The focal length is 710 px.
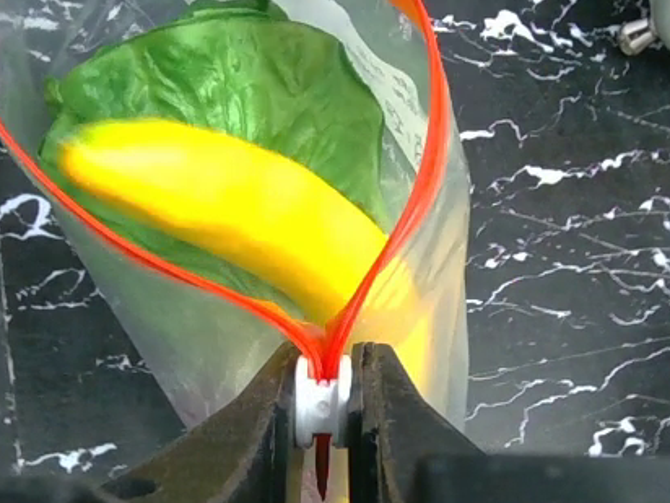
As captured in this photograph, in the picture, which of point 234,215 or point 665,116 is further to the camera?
point 665,116

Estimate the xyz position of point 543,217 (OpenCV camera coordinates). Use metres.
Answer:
(0.141, -0.023, 0.469)

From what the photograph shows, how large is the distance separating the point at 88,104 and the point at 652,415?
380mm

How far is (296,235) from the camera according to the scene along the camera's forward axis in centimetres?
19.9

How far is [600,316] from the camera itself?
0.45m

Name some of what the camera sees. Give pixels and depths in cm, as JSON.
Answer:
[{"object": "white slider", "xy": [324, 396], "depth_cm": 12.3}]

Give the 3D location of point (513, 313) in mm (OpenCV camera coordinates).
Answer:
(112, 39, 437)

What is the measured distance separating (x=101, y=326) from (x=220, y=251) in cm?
20.4

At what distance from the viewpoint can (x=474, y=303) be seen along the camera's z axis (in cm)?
43.3

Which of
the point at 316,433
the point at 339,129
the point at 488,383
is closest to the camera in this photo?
the point at 316,433

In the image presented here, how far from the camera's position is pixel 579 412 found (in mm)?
421

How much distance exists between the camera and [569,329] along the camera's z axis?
1.448 feet

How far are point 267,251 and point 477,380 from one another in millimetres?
251

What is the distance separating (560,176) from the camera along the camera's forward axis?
48.6 cm

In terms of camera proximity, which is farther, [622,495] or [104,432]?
[104,432]

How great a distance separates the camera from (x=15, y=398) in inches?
14.04

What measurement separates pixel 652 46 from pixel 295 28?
0.44m

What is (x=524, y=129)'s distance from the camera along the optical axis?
49.5 centimetres
